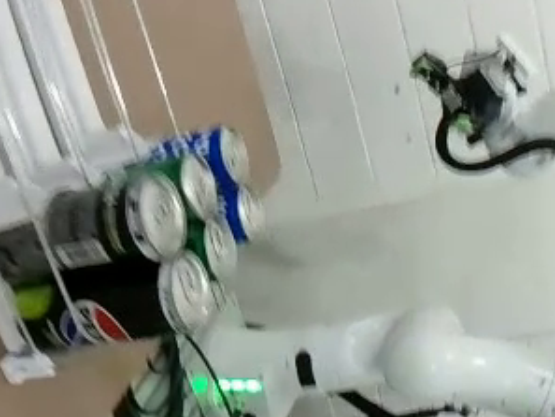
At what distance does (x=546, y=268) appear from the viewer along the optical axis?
199.1cm

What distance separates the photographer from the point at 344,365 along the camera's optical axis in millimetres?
978

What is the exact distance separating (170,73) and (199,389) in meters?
0.476

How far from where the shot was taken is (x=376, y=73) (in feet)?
6.432

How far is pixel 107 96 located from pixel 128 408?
1.303 feet

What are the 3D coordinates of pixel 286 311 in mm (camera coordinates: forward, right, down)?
(2330, 31, 356)

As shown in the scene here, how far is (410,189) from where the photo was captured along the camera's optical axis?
2040 millimetres

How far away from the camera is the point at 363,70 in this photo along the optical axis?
196.6 centimetres

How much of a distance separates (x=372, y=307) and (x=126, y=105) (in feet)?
5.414

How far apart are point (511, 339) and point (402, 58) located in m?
0.967

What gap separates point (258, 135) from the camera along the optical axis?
1.039 m

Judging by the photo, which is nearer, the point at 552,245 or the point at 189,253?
the point at 189,253

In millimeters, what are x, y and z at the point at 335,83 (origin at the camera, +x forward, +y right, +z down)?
(2004, 170, -378)

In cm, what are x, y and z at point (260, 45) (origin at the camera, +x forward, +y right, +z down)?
(201.7, -5.4, -49.5)

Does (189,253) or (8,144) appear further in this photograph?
(8,144)

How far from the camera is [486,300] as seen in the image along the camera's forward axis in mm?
2074

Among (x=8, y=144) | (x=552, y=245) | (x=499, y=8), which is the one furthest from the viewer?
(x=552, y=245)

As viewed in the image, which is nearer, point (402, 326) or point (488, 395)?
point (488, 395)

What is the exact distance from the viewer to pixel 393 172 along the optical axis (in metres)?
2.042

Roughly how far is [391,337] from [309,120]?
1201 millimetres

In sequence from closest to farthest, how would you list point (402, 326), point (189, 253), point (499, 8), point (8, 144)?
point (189, 253) → point (8, 144) → point (402, 326) → point (499, 8)

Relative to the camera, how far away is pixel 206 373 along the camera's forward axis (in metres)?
1.009

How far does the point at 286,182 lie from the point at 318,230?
18.7 cm
